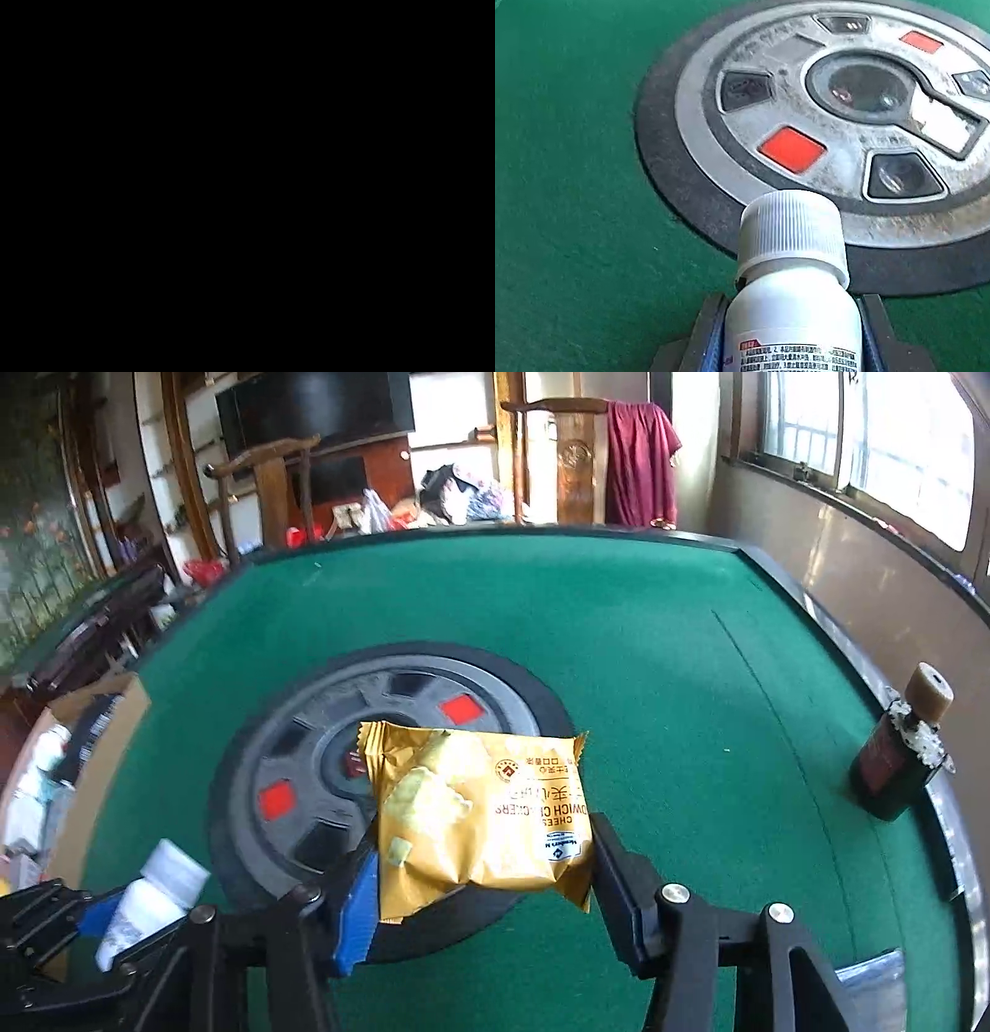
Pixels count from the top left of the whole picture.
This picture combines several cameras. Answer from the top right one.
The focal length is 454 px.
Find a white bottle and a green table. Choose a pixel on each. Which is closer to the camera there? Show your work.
White bottle: at (796, 368), depth ≈ 8.8 cm
Green table: at (517, 177), depth ≈ 18.4 cm
Compare the depths: 8.8 < 18.4
Answer: white bottle
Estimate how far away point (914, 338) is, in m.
0.143
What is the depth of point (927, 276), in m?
0.158
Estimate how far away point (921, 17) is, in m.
0.278
